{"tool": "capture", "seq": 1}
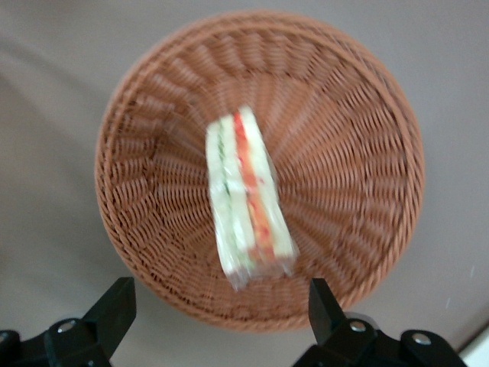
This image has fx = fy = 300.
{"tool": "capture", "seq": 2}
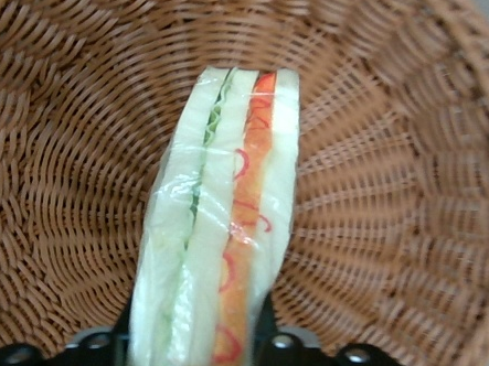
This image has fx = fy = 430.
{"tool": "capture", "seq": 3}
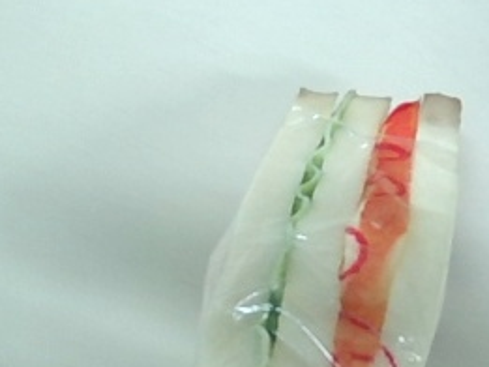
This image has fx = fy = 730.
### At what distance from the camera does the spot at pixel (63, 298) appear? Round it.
25 cm

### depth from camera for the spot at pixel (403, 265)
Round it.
15 cm

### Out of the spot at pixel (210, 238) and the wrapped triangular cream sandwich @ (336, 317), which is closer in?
the wrapped triangular cream sandwich @ (336, 317)

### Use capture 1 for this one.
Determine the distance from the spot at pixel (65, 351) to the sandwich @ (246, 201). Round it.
14 cm

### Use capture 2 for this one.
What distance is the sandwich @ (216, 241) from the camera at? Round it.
14 cm

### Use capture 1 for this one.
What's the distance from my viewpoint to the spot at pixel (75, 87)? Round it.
30 cm

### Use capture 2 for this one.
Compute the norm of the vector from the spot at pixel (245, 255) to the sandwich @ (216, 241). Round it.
1 cm

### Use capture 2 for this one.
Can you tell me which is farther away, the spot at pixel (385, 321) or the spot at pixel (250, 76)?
the spot at pixel (385, 321)

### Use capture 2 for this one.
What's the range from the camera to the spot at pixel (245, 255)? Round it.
14 cm

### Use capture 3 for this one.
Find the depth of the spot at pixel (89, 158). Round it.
25 cm

